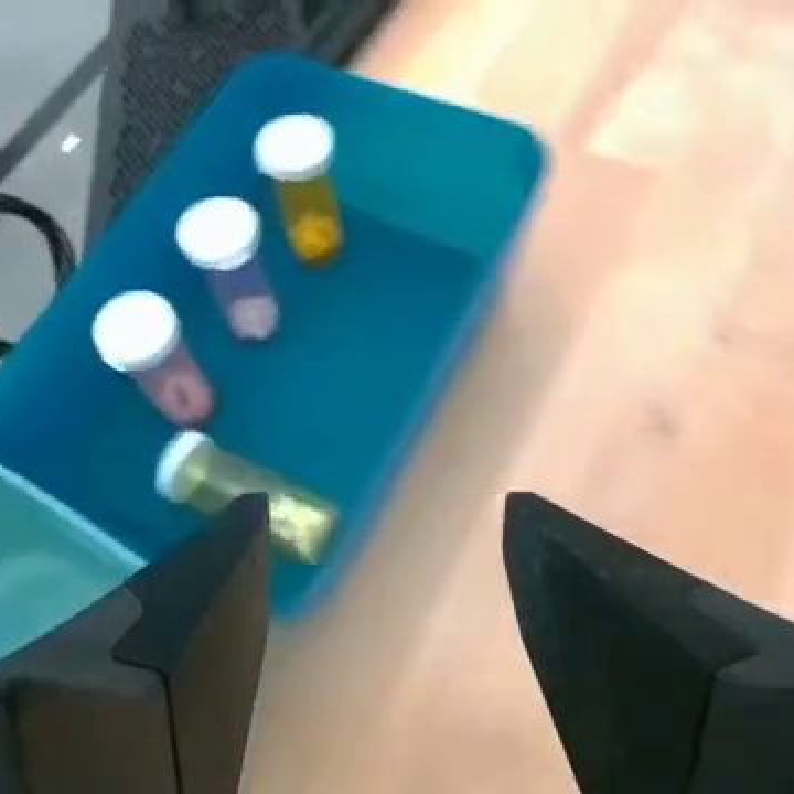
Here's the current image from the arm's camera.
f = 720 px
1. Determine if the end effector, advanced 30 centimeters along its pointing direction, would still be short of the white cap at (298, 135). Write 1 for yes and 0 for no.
0
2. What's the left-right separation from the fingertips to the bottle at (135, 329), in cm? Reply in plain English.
In the left-right direction, the bottle at (135, 329) is displaced from the claw by 7 centimeters to the left.
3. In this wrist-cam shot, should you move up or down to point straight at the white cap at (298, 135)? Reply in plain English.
In the gripper's camera frame, the direction toward the white cap at (298, 135) is up.
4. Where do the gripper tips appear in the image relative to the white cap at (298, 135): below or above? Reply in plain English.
In the image, the gripper tips are below the white cap at (298, 135).
